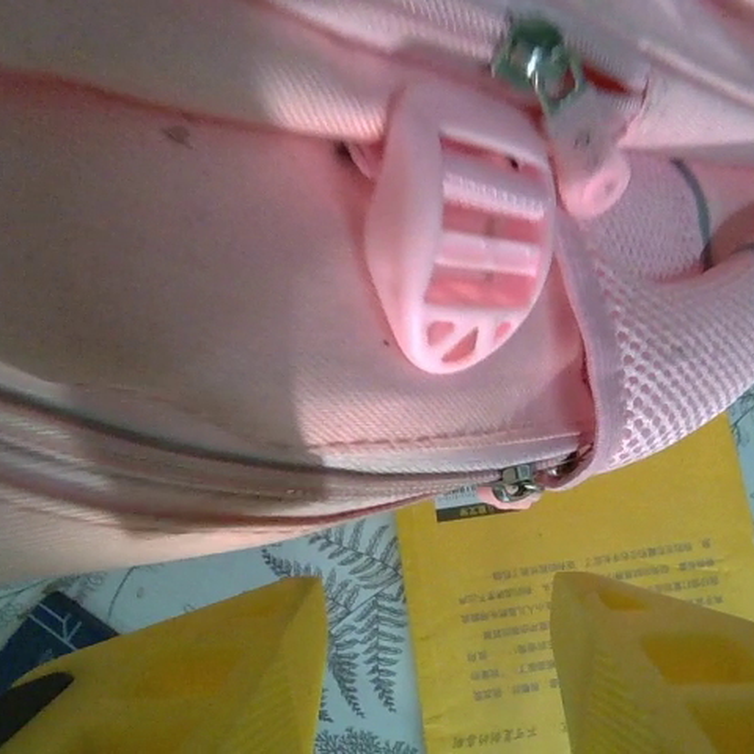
If a text caption were centered exactly between the dark blue book at <57, 629> and the zip slider at <536, 62>, on which side of the caption would the dark blue book at <57, 629> be: right or left?
left

If the yellow book at <662, 525> were mistakenly moved to exactly where the zip slider at <536, 62> is, would it shift to the right or left?
left

In this photo, which edge of the dark blue book at <57, 629> faces toward the yellow book at <662, 525>: right or left?
right

If y coordinates were measured upward from the bottom edge of the photo, which of the zip slider at <536, 62> or the dark blue book at <57, 629> would have the smaller y?
the dark blue book

